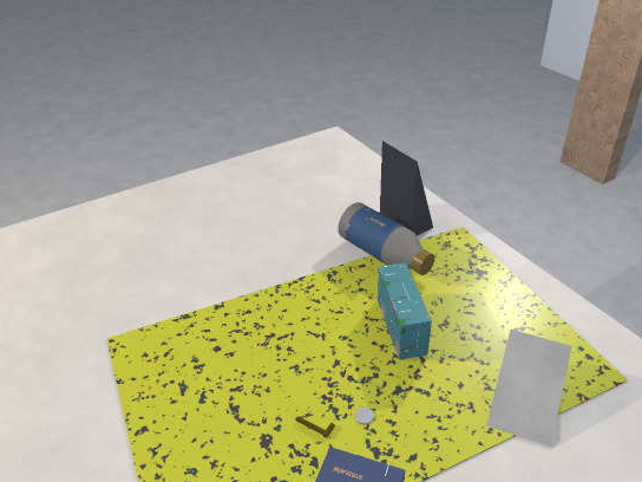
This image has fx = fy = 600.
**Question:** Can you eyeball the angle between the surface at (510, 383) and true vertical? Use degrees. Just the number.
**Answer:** 59

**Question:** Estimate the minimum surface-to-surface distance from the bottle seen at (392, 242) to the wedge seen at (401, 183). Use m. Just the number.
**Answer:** 0.029

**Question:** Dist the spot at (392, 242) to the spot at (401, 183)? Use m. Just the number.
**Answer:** 0.098

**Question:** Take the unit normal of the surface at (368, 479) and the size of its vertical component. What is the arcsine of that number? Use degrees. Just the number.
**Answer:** 90

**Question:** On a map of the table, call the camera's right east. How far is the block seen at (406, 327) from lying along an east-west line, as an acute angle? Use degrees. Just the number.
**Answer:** 80

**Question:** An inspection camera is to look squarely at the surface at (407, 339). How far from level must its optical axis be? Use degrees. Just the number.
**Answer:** 0

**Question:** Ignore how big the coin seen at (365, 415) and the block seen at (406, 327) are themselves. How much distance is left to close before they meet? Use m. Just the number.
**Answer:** 0.073

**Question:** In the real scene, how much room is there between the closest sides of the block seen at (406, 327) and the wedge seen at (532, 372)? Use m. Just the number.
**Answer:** 0.079

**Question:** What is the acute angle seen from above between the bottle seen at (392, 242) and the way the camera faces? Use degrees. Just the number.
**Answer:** 41

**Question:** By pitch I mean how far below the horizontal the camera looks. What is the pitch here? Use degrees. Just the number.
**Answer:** 38

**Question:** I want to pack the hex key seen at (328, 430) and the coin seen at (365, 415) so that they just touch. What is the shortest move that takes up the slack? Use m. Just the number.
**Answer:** 0.022

